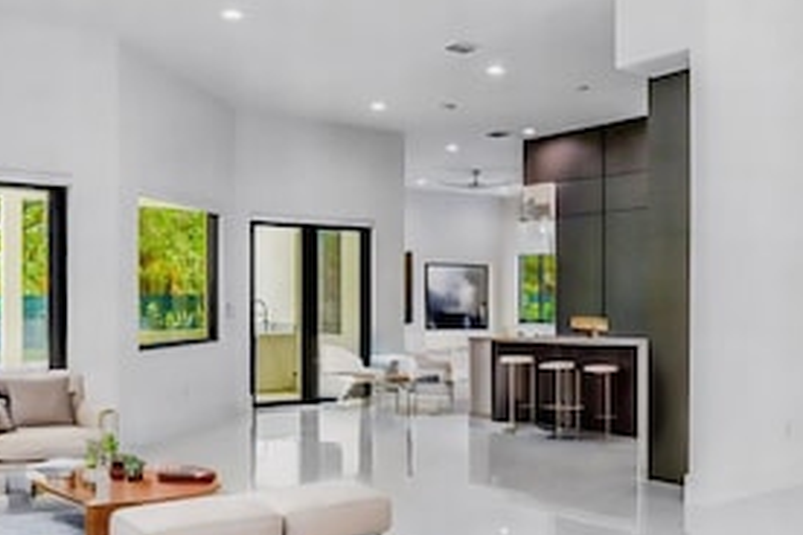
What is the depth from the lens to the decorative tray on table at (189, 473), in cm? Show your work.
Edges: (154, 474), (217, 474)
Physical size across the view ≈ 32.6 cm
Size in the image = 217 − 154 = 63 px
Focal length ≈ 930 px
Depth = focal length × physical size / size in the image = 930 × 32.6 / 63 = 481.2 cm
